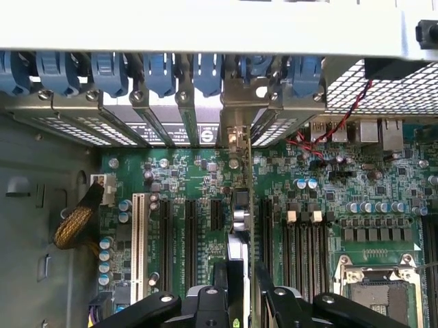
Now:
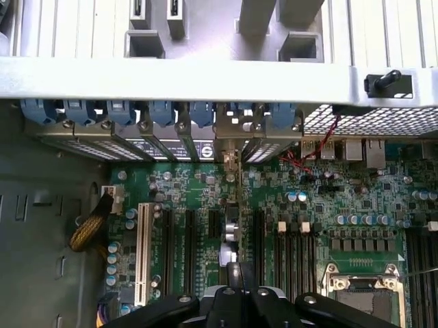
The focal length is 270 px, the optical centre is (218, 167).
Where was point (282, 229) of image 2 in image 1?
[292, 219]
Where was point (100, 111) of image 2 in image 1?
[85, 79]
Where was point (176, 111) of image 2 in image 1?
[176, 79]
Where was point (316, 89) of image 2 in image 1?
[357, 38]
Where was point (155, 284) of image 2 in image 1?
[153, 282]
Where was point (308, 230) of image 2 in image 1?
[320, 220]
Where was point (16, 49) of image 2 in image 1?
out of view
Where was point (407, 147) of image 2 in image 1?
[423, 128]
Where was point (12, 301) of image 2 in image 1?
out of view
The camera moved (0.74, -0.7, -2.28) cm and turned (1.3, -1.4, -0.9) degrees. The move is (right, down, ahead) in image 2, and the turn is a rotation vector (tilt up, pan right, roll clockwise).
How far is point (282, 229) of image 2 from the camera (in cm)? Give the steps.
In image 1: (292, 219)
Lens distortion: small
Corrected for the turn = (292, 219) rotated by (-1.3, 1.4, 0.9) degrees = (299, 227)
Parallax in x = 299 − 282 = 17 px
Pixels from centre = 299 − 218 = 81 px
Depth = (focal length × move right − pixels from centre × move ahead) / parallax = (270 × 0.74 − 81 × (-2.28)) / 17 = (199.8 − (-184.68)) / 17 = 384.48 / 17 = 22.6 cm
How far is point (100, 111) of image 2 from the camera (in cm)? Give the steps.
In image 1: (85, 79)
Lens distortion: small
Corrected for the turn = (85, 79) rotated by (-1.3, 1.4, 0.9) degrees = (95, 85)
Parallax in y = 85 − 111 = -26 px
Pixels from centre = 85 − 167 = -82 px
Depth = (focal length × move down − pixels from centre × move ahead) / parallax = (270 × (-0.7) − (-82) × (-2.28)) / (-26) = (-189 − 186.96) / (-26) = -375.96 / (-26) = 14.5 cm
